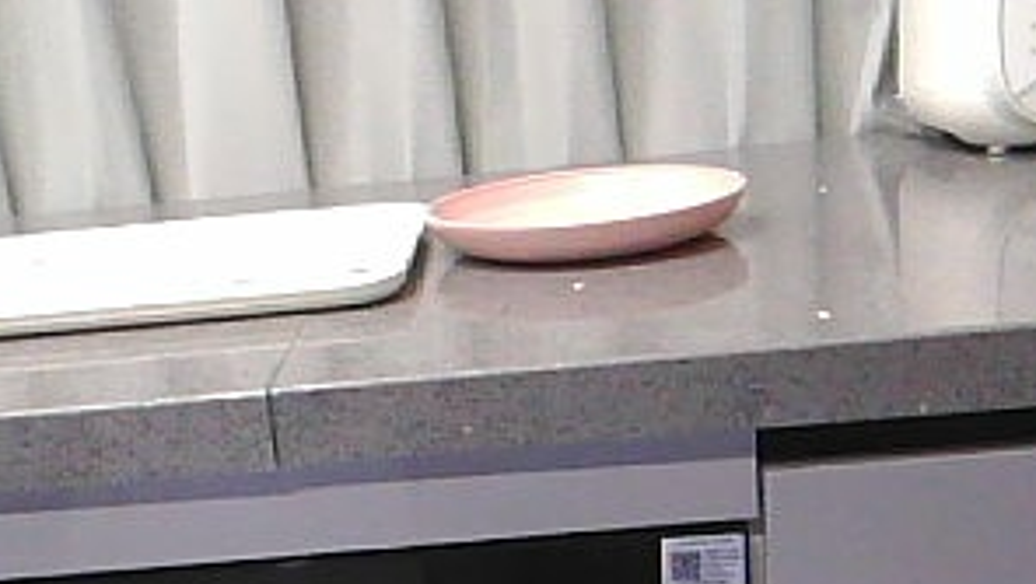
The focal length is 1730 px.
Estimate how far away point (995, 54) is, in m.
1.164
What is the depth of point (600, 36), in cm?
137.0
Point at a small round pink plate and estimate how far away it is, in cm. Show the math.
Pixel: (600, 232)
Opposite edges: (428, 225), (739, 201)
Apparent span = sqrt((739 - 428)**2 + (225 - 201)**2) = 312 px
True span ~ 18.4 cm
Distance = focal length * true span / apparent span = 1730 * 18.4 / 312 = 102.0 cm
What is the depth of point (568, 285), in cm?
96.2
